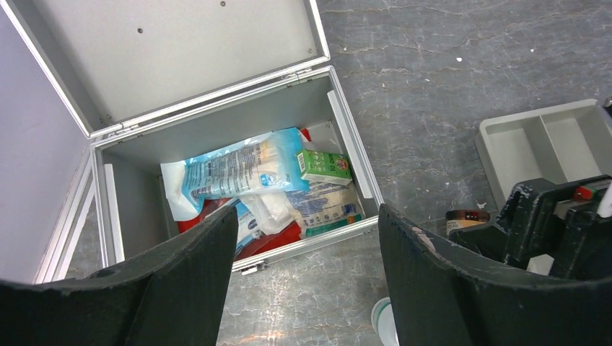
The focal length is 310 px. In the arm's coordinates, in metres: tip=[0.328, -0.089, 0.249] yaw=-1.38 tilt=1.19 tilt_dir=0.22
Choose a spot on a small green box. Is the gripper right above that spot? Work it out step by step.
Small green box: pixel (324, 166)
Going straight down, the gripper lands at: (318, 238)
Gap right in the image ~ 0.004 m
Gap up in the image ~ 0.087 m
Image right, in the arm's axes = (cos(yaw), sin(yaw)) = (cos(-1.38), sin(-1.38)) = (0.190, -0.982)
Image up, in the arm's axes = (-sin(yaw), cos(yaw)) = (0.982, 0.190)
Move = gap right * image right + gap up * image up = 0.004 * (0.190, -0.982) + 0.087 * (0.982, 0.190) = (0.086, 0.013) m
New position = tip + move = (0.328, -0.089) + (0.086, 0.013) = (0.414, -0.076) m
Distance to move = sqrt(0.086**2 + 0.013**2) = 0.087 m
Lined up (within 0.02 m)? 0.087 >= 0.02, so no
